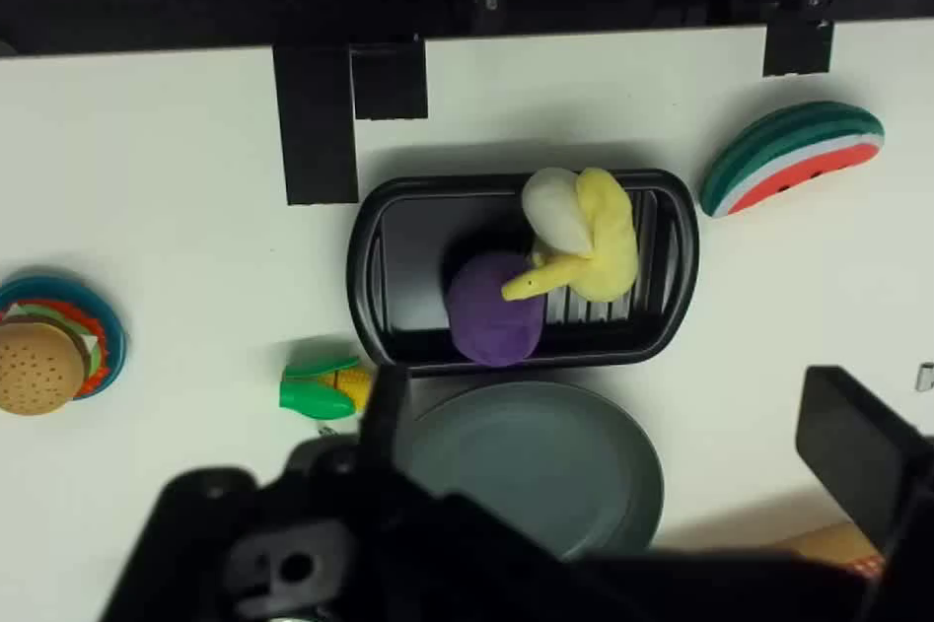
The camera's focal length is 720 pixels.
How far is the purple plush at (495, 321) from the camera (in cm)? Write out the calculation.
Actual size ~ 7.9 cm
Endpoints: (495, 252), (495, 366)
Size in pixels = 366 - 252 = 114 px
Depth = focal length * actual size / size in pixels = 720 * 7.9 / 114 = 49.9 cm
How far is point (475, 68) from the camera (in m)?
0.488
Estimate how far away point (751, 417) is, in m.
0.631
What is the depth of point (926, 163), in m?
0.554
